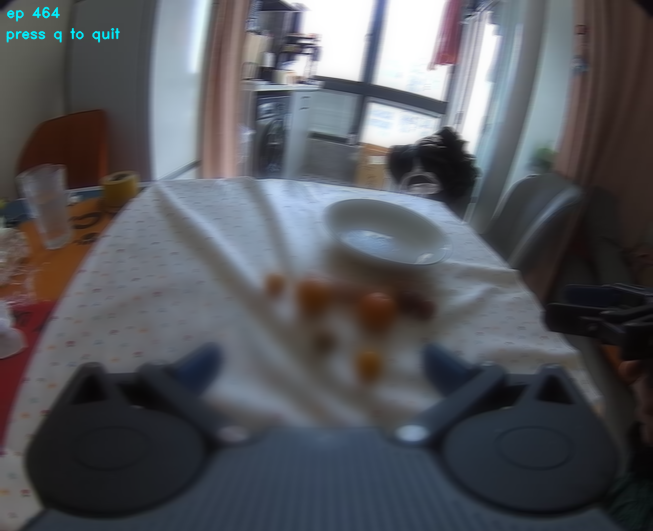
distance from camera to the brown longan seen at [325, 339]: 290 millimetres
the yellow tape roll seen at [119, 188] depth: 477 millimetres
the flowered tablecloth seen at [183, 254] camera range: 398 millimetres
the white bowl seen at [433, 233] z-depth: 499 millimetres
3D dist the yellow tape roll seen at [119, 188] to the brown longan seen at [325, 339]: 495 millimetres
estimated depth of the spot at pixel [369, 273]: 428 millimetres
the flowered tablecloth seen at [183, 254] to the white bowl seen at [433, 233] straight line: 402 millimetres
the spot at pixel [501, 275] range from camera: 472 millimetres
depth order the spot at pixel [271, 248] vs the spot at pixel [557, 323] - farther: the spot at pixel [271, 248]
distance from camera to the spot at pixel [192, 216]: 464 millimetres
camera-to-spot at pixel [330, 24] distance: 2244 millimetres
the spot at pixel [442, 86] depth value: 2302 millimetres
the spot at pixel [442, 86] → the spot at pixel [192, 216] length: 2800 millimetres
